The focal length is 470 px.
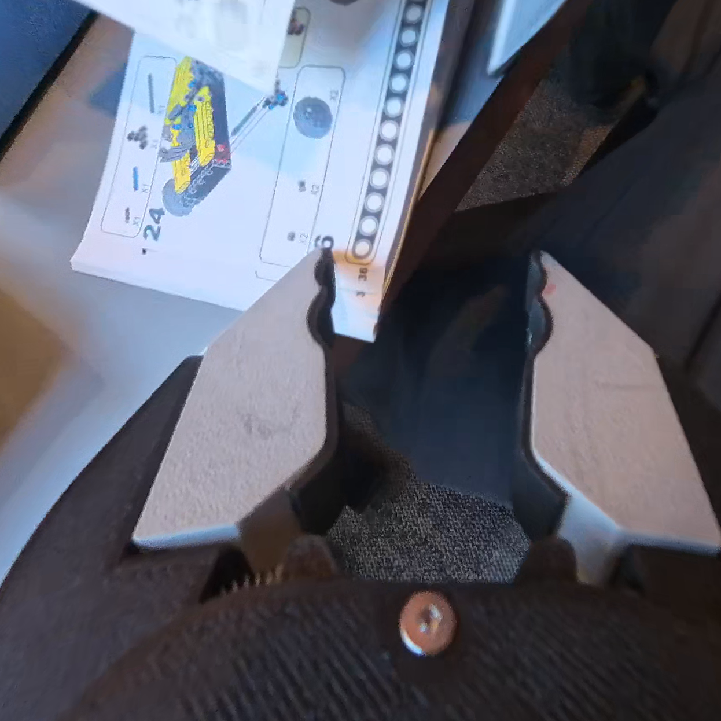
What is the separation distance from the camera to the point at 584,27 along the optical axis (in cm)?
59.8

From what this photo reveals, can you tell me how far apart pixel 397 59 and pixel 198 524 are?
14.7cm

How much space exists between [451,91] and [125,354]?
5.91 inches

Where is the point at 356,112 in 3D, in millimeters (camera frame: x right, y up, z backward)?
(-1, 84, -150)

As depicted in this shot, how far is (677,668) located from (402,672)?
0.027 metres

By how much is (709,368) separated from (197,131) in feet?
0.782

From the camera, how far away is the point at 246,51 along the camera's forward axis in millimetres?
131

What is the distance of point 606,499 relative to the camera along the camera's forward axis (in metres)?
0.065

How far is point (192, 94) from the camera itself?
0.586 feet

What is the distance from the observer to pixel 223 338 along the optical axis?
0.101 m

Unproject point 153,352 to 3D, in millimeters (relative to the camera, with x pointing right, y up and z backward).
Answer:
(-70, 5, -177)

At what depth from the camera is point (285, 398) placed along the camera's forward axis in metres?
0.087

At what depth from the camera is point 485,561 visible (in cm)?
75.6

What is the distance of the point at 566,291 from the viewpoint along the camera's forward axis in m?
0.103

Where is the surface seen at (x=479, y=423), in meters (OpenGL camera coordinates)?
(0.061, -0.030, -0.232)

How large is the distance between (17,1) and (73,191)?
8.3cm

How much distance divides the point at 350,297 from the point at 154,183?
0.097m

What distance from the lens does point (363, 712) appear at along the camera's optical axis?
49 millimetres
